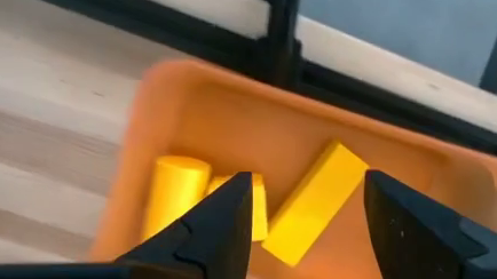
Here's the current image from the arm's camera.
Query: What's the biggest dimension of the small yellow bar near (x=334, y=176), in inches? Reply in plain English.
Result: A ruler laid along the small yellow bar near (x=334, y=176) would read about 3.1 inches.
Query: How wide does the small yellow bar near (x=334, y=176) measure, in inches? Reply in plain English.
Result: The width across the small yellow bar near (x=334, y=176) works out to 1.1 inches.
Query: How far is the small yellow bar near (x=334, y=176) from me, looking through this camera, in inches? Reply in plain English.
Result: From the viewpoint of this photo, the small yellow bar near (x=334, y=176) is 8.8 inches away.
Query: what depth is the orange tray at
[inches] Reply in plain English.
Result: Relative to the camera, the orange tray sits at a depth of 8.8 inches.
